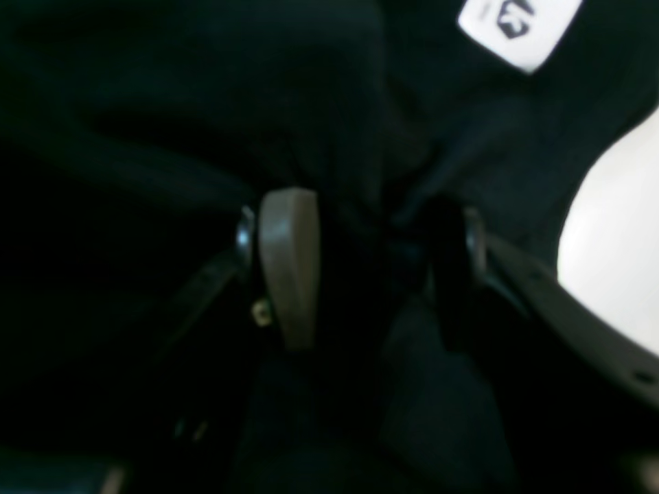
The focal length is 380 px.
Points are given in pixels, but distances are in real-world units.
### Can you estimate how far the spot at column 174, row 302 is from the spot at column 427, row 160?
Around 0.080 meters

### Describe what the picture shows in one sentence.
A close, blurry view shows gripper fingers in front of crumpled black fabric, with a white patch bearing a dark mark near the top and a bright white area at the right edge.

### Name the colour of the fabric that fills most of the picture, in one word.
Black

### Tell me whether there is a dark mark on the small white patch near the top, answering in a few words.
Yes, there is.

